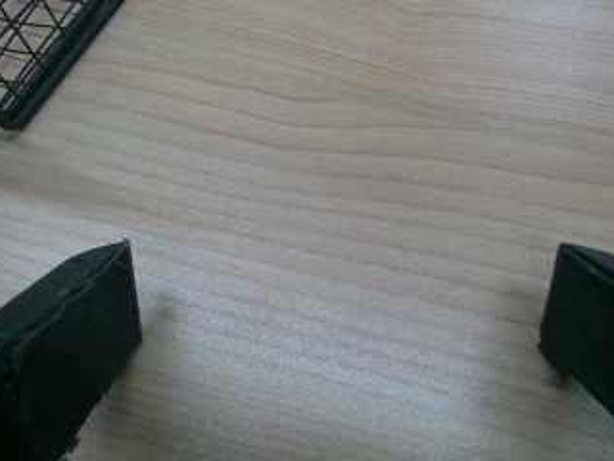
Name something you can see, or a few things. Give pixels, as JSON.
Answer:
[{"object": "basket", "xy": [0, 58]}]

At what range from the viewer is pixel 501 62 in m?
0.135

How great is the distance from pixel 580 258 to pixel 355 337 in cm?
4.7

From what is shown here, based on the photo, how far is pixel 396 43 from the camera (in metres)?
0.139

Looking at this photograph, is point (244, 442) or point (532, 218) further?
point (532, 218)

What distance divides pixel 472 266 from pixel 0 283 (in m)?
0.117

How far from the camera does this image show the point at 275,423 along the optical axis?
8.8cm

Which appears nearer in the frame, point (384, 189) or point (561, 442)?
point (561, 442)

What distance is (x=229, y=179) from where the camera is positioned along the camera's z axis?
0.377 ft

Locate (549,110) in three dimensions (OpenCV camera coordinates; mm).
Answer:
(73, -36, 126)

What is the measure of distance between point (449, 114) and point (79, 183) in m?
0.109

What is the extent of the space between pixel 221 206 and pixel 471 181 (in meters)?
0.068

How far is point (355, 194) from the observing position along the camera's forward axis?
0.113m

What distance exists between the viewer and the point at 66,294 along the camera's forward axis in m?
0.063

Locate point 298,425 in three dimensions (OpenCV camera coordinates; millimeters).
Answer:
(-2, 41, 88)

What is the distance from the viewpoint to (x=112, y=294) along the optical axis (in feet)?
0.240

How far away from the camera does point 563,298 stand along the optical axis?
0.257 ft

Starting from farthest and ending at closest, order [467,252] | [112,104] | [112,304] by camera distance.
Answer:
[112,104], [467,252], [112,304]
